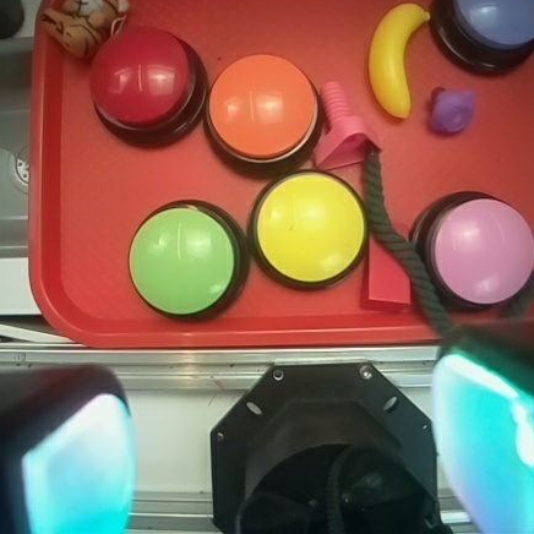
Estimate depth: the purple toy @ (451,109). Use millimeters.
Approx. 280 mm
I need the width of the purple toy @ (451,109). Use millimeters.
Approx. 32 mm
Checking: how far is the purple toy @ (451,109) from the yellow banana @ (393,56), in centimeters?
Approx. 5.6 cm
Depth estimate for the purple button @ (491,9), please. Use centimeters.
Approx. 27.4 cm
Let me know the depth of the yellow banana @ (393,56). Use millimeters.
Approx. 285 mm
